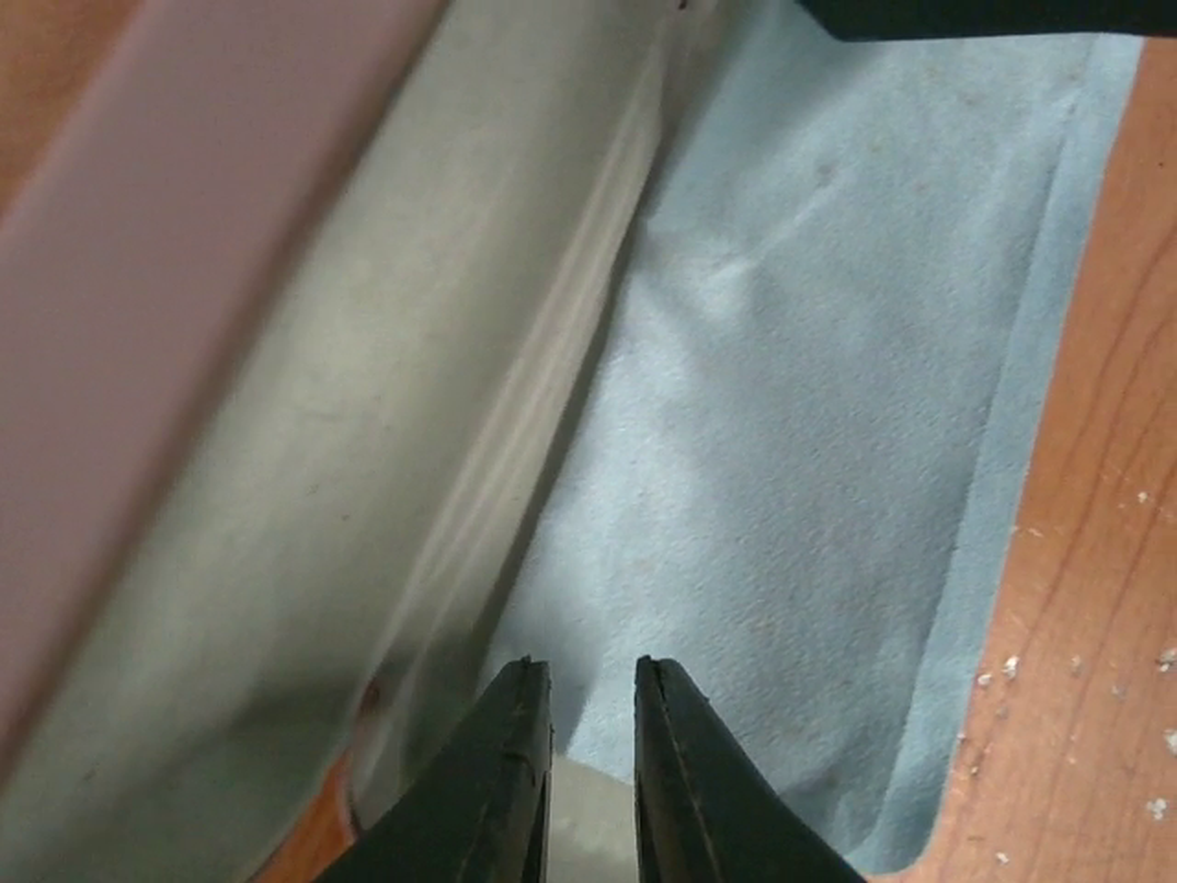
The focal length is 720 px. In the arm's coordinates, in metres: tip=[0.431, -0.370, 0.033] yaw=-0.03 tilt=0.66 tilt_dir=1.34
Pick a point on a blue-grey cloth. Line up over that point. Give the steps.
Blue-grey cloth: pixel (782, 504)
Where the gripper would land: (580, 695)
Gap right in the picture ≈ 0.031 m
Gap up in the picture ≈ 0.029 m
Picture right, in the arm's axes = (cos(yaw), sin(yaw)) = (cos(-0.03), sin(-0.03)) = (1.000, -0.030)
Picture up, in the arm's axes = (-sin(yaw), cos(yaw)) = (0.030, 1.000)
Move = gap right × picture right + gap up × picture up = 0.031 × (1.000, -0.030) + 0.029 × (0.030, 1.000) = (0.032, 0.028) m
Goal = tip + move = (0.431, -0.370) + (0.032, 0.028) = (0.463, -0.342) m
Length of the move = √(0.032² + 0.028²) = 0.043 m
Lined up already (within 0.02 m)? 0.043 ≥ 0.02, so no
